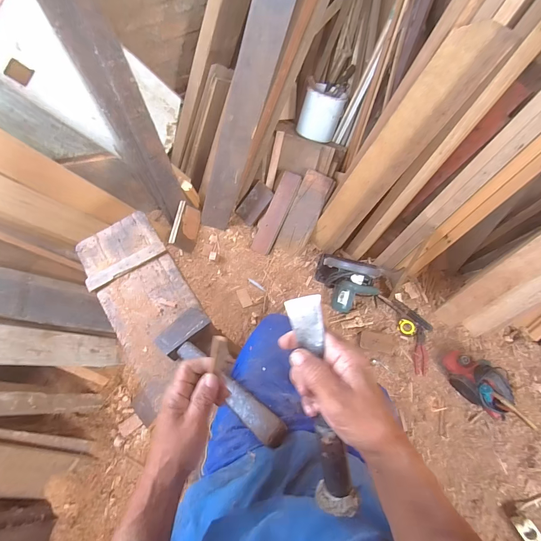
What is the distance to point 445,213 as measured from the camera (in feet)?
3.528

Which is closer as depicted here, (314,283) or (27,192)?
(27,192)

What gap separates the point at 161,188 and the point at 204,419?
1099 mm

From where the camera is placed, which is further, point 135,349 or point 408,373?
point 408,373

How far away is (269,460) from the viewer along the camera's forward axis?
452 mm

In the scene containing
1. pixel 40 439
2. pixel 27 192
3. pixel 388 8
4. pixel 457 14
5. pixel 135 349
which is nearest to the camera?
pixel 135 349

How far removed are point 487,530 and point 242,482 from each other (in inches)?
45.14

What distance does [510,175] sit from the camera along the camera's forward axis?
90.6cm

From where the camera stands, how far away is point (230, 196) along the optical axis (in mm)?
1290

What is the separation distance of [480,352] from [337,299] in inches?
24.71

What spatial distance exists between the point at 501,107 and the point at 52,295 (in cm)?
156.9

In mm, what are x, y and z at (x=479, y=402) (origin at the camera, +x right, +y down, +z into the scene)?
(773, 488, 1148)

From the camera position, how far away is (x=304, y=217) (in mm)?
1363

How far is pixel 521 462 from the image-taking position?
112.6cm

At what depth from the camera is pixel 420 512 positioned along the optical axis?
0.297 metres

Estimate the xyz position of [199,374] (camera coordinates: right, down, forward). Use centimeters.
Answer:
(-8.9, 13.0, 38.8)

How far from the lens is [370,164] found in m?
1.087

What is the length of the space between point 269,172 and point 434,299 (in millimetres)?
925

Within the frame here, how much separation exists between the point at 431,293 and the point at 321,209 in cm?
61.2

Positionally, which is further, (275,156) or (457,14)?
(275,156)

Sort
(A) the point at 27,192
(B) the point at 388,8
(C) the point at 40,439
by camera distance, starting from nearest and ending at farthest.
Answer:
(C) the point at 40,439
(A) the point at 27,192
(B) the point at 388,8

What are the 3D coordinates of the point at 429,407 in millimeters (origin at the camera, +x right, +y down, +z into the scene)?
(618, 533, 1206)

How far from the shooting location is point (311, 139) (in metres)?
1.371
